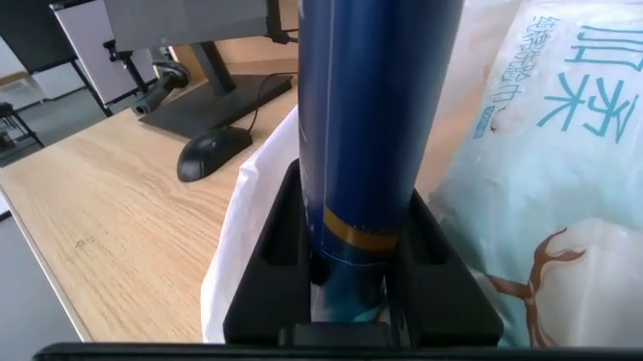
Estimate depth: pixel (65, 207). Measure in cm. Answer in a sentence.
The estimated depth of pixel (65, 207) from the camera is 37.0 centimetres.
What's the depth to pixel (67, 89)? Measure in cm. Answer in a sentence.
Along the camera's viewing axis, pixel (67, 89) is 345.1 centimetres out.
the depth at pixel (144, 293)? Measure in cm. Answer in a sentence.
Pixel (144, 293) appears at a camera distance of 22.1 centimetres.
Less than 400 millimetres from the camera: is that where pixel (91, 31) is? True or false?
False
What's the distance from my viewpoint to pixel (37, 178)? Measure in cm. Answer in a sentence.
From the lens, pixel (37, 178) is about 48.6 centimetres away.
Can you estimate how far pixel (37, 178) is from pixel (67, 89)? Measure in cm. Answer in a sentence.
The straight-line distance between pixel (67, 89) and pixel (37, 178) is 386.2 centimetres.
